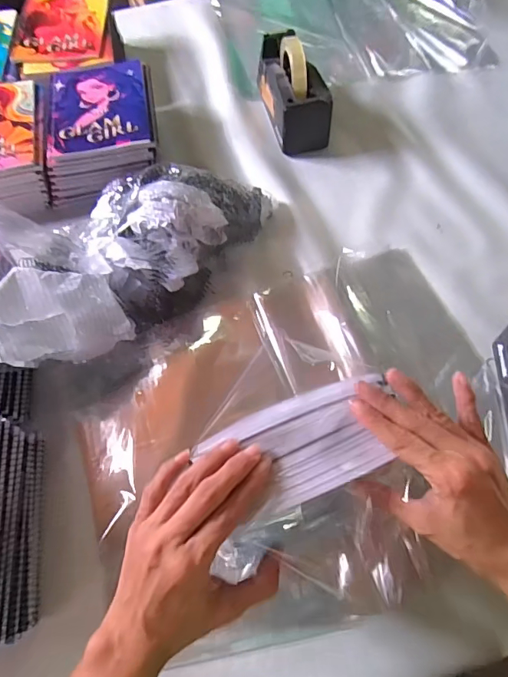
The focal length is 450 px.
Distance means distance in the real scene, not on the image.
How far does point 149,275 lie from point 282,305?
175mm

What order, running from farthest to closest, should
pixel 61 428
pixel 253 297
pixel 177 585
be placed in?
1. pixel 253 297
2. pixel 61 428
3. pixel 177 585

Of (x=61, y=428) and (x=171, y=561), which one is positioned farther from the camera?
(x=61, y=428)

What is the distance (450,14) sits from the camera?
883 mm

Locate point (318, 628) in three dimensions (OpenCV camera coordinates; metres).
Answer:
(0.062, 0.281, 0.440)

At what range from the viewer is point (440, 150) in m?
0.72

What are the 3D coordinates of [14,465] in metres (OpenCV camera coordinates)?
(-0.251, 0.133, 0.475)

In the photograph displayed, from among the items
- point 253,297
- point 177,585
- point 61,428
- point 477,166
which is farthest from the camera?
point 477,166

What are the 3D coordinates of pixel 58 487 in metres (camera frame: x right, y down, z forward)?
(-0.221, 0.168, 0.514)

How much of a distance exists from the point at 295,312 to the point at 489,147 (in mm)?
426

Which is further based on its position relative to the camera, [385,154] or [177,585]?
[385,154]

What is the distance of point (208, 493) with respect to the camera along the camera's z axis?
0.937ft

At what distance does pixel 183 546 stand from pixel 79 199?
598mm

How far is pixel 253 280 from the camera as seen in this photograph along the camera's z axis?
2.042 feet

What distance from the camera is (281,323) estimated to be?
0.59 m

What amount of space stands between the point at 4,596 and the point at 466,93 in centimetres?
95.4

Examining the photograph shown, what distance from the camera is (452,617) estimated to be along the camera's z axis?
0.43 meters

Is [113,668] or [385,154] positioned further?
[385,154]

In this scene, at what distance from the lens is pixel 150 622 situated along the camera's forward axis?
10.93 inches

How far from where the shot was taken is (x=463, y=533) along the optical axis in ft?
0.93

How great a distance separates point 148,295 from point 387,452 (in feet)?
1.23

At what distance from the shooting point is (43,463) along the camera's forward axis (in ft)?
1.70

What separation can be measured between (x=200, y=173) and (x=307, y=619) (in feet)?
1.75
